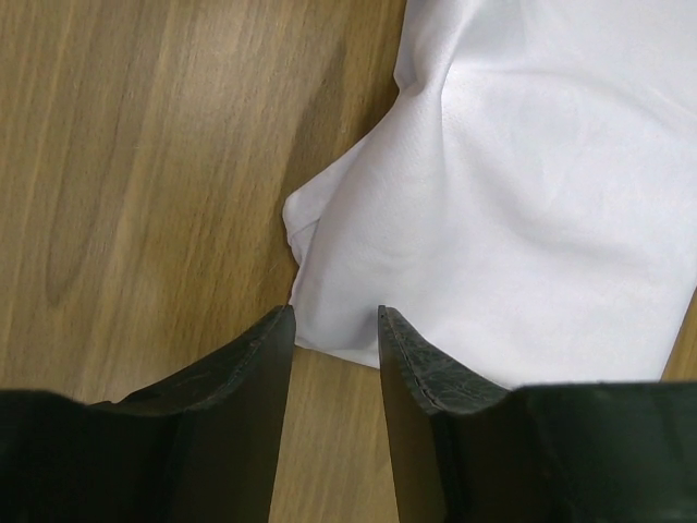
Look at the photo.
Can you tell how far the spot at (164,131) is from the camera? about 16.0 cm
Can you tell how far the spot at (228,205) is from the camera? about 17.1 cm
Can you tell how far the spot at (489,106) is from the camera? about 14.5 cm
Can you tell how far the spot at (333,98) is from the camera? about 17.9 cm
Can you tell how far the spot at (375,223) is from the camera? about 13.8 cm
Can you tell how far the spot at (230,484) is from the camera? about 7.5 cm
